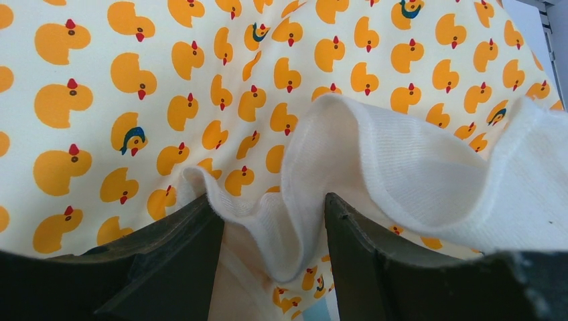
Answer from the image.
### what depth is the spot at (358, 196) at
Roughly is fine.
The camera is 14 cm from the spot at (358, 196).

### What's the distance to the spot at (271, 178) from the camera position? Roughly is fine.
Around 15 cm.

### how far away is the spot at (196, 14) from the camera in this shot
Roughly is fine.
Somewhere near 12 cm.

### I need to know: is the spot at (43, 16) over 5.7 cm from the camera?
yes

